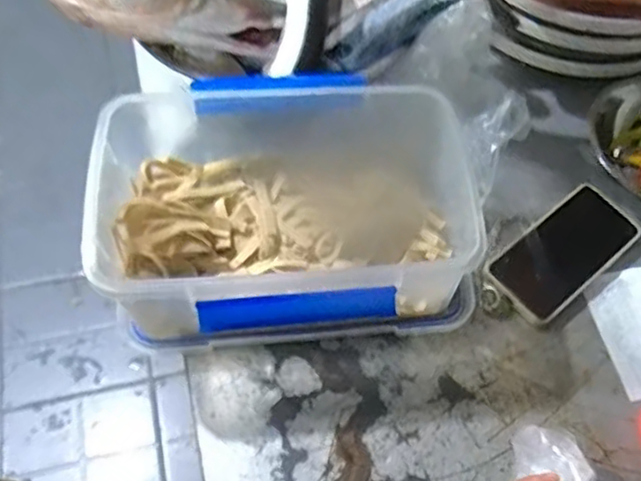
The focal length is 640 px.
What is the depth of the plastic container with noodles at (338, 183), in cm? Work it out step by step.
Edge pixels: (81, 224), (484, 219)
Physical size ≈ 35.8 cm
Size in the image = √((484 − 81)² + (224 − 219)²) = 403 px
Distance = focal length × physical size ÷ size in the image = 640 × 35.8 ÷ 403 = 56.9 cm
